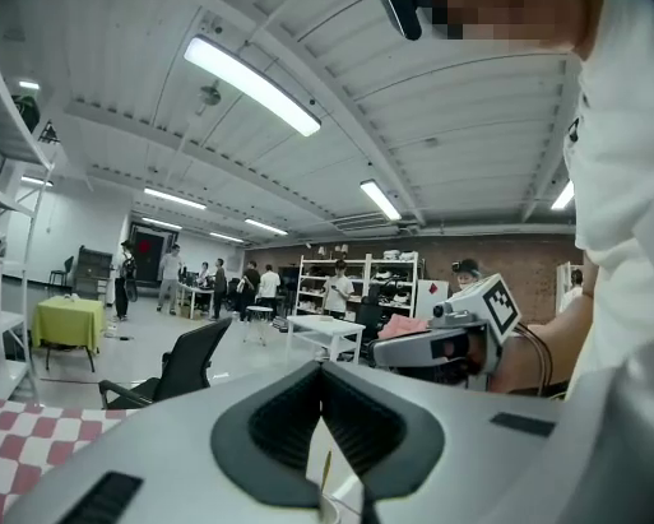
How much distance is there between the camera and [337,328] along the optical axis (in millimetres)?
2027

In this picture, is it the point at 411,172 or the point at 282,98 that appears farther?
the point at 411,172

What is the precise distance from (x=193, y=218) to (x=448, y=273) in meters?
6.41

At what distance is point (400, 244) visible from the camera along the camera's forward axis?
13.862 ft

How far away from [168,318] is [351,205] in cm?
480.8

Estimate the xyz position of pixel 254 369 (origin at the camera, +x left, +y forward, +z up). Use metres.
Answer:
(0.980, 2.306, -1.471)

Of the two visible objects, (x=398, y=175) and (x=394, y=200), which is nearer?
(x=398, y=175)

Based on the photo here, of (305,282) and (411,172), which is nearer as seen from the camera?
(411,172)

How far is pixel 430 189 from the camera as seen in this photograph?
2.85 meters

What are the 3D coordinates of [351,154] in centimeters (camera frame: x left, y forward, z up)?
(-33.1, 236.7, 141.1)

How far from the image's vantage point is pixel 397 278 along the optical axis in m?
3.64

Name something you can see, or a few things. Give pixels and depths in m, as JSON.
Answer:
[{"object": "black office chair", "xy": [170, 372], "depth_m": 0.533}]

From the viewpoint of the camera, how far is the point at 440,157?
6.867ft

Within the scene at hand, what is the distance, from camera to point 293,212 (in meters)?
4.49

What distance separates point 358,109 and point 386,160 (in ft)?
2.25

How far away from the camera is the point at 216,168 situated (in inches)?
95.76

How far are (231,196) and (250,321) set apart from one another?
121.56 inches

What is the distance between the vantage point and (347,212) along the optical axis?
167.48 inches
